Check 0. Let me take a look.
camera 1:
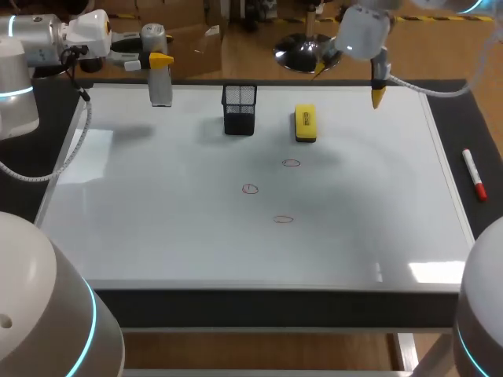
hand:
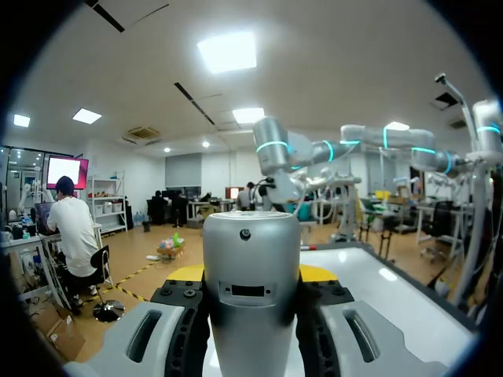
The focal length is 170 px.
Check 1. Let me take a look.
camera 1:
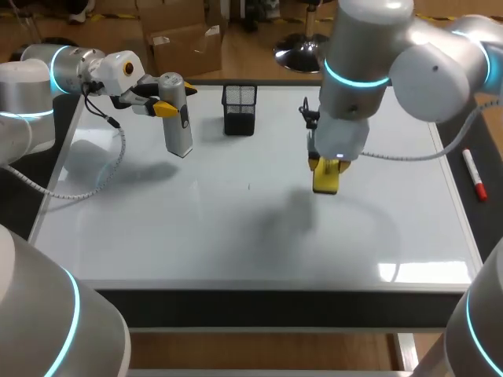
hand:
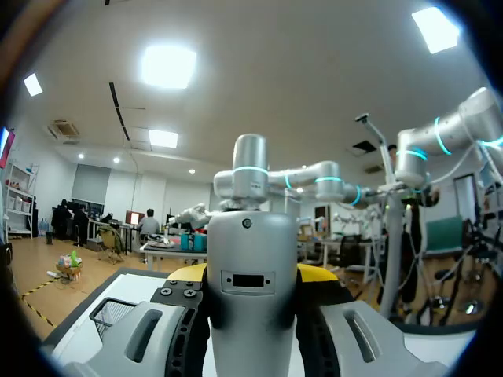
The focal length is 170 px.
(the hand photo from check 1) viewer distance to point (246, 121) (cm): 248.1
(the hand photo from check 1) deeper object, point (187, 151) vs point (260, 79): point (187, 151)
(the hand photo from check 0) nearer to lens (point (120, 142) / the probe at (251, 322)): probe at (251, 322)
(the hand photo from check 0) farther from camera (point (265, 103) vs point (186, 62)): point (265, 103)
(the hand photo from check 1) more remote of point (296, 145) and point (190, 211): point (296, 145)
